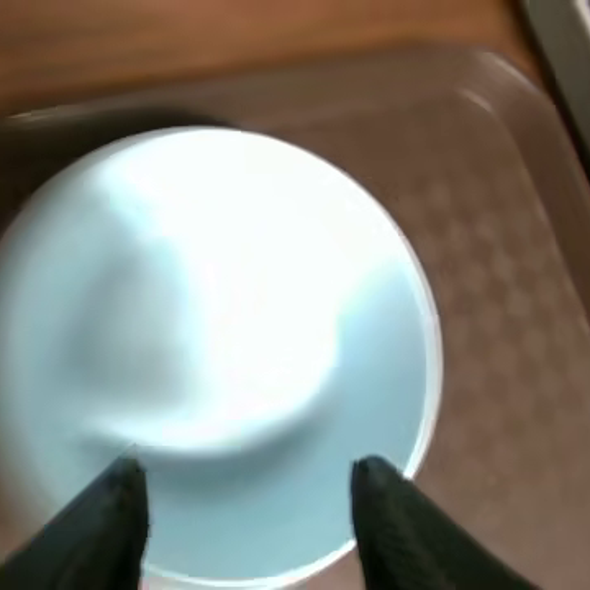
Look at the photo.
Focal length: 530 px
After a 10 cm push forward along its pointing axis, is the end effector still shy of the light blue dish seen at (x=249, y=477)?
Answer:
No.
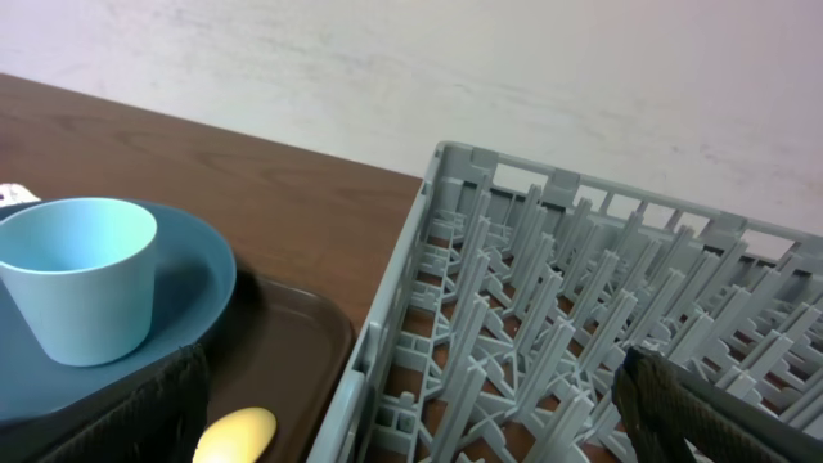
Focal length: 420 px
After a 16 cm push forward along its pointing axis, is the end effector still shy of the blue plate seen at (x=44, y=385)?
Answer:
No.
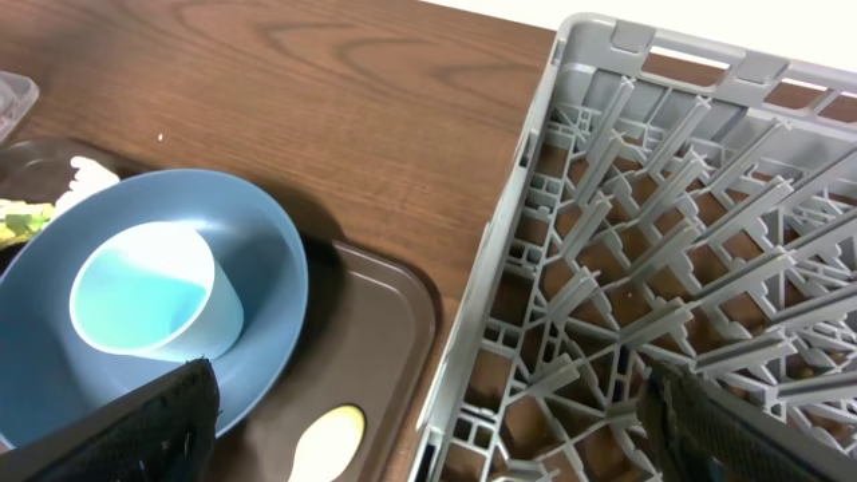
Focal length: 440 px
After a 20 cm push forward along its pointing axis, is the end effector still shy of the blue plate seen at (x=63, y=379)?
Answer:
No.
